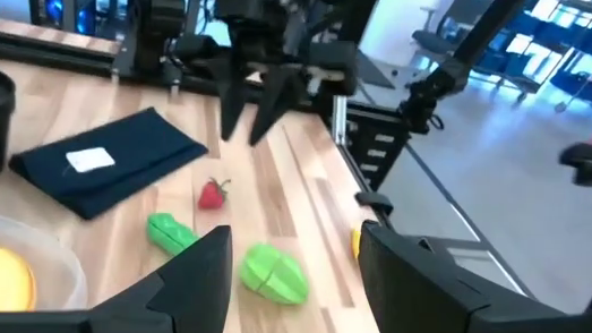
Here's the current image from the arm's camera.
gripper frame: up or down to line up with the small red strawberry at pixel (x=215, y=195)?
Down
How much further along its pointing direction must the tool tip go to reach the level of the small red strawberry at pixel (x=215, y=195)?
Approx. 0.327 meters
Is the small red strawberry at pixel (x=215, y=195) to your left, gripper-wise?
Yes
